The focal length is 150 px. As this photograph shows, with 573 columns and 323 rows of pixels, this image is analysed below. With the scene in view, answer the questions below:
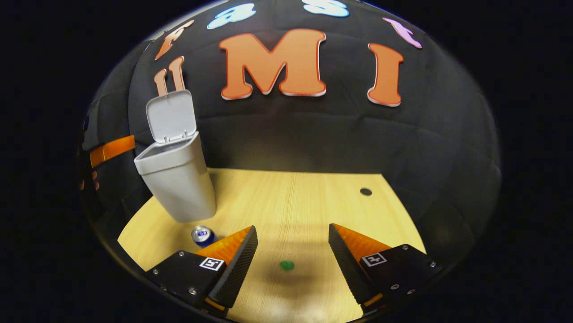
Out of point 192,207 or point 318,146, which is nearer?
point 192,207

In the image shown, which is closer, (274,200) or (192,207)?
(192,207)

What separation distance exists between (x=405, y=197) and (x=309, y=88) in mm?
947

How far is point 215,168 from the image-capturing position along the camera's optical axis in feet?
2.164

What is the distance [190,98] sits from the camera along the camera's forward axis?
1.213 feet

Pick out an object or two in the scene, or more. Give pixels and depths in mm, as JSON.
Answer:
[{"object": "bench", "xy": [304, 197], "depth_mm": 505}, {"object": "bin", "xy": [177, 179], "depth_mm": 292}, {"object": "pop can", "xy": [202, 235], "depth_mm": 228}, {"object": "small green paper", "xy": [287, 265], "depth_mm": 265}]

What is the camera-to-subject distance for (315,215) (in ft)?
1.406

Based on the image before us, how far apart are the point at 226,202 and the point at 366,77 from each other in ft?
2.342

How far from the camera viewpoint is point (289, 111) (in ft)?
1.565

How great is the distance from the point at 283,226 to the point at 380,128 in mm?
549

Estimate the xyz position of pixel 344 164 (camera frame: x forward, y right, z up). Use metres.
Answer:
(0.603, 0.255, 0.005)

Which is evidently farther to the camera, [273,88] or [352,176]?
[352,176]

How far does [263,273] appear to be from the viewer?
24.1 centimetres

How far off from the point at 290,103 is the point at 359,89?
0.256m

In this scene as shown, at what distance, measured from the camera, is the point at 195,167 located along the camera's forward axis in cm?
32.0

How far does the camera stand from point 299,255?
292 millimetres

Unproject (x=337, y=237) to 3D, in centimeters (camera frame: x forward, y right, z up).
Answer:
(11.5, 4.8, -7.8)

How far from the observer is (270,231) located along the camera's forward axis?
368 millimetres
